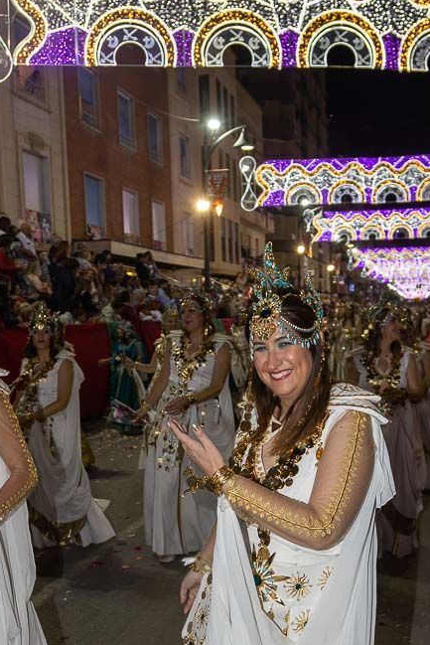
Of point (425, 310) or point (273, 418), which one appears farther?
point (425, 310)

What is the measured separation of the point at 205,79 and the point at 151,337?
2197 centimetres

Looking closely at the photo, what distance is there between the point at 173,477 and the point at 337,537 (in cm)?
422

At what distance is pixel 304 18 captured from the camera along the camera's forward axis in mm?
9908

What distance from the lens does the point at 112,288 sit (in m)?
16.4

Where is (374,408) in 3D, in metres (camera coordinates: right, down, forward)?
(0.52, 0.28, 2.23)

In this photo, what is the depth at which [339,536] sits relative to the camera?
1984 millimetres

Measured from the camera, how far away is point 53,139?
1993cm

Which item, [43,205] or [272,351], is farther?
[43,205]

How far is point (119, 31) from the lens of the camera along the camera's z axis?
394 inches

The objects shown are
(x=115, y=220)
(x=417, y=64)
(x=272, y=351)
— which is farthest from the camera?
(x=115, y=220)

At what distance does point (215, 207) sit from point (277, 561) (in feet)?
62.4

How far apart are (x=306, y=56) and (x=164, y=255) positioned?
17.6 metres

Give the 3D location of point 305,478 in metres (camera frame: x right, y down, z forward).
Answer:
(0.29, 0.49, 2.17)

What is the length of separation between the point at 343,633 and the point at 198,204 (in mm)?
30826

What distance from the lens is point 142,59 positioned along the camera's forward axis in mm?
24183

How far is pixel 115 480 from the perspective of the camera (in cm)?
886

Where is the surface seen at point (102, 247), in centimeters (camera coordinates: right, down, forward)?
(-330, -215, 2150)

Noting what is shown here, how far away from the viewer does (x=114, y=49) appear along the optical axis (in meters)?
10.1

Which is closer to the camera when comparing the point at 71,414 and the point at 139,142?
the point at 71,414

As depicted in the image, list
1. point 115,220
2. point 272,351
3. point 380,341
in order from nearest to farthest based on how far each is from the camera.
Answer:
point 272,351, point 380,341, point 115,220

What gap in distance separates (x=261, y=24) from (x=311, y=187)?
42.9 ft

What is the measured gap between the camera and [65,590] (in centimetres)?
541
